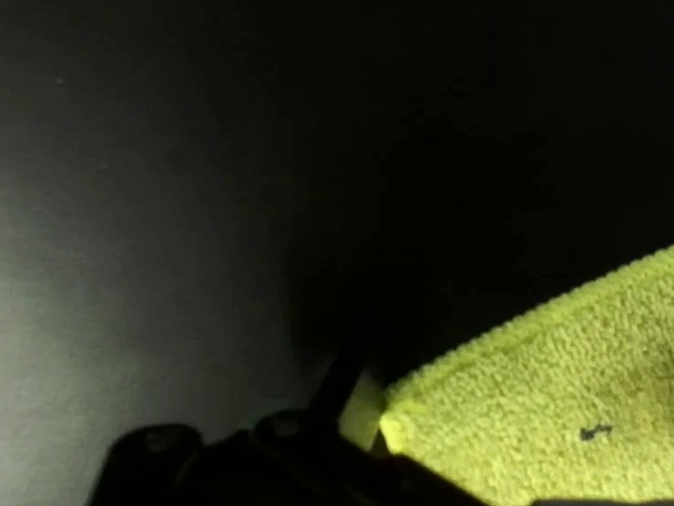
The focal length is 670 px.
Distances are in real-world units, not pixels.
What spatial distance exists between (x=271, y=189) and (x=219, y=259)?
19 millimetres

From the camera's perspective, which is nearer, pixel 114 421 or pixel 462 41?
pixel 462 41

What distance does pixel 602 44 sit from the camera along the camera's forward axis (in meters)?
0.139

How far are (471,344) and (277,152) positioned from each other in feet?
0.202

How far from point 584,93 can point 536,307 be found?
5.0 centimetres

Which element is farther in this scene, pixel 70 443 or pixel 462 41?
pixel 70 443

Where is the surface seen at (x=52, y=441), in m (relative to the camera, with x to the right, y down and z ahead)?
(-0.063, 0.043, 0.161)

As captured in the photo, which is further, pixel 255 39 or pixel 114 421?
pixel 114 421

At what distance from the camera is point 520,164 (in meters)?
0.145

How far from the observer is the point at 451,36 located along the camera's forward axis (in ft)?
0.456

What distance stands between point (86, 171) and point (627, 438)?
136mm

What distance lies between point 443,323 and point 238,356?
47 millimetres

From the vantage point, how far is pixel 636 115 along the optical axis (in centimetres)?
14.3

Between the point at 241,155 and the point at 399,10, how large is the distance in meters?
0.045

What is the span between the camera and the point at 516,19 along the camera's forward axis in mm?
138

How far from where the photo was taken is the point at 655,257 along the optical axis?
0.150m

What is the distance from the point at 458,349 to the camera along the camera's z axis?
155 mm

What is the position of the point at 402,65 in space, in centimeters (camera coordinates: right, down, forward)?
(1.4, -3.9, 14.0)

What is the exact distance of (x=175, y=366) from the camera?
0.513 feet

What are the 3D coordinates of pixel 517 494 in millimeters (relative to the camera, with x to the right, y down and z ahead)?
(44, 59, 157)

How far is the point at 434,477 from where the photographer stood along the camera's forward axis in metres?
0.092
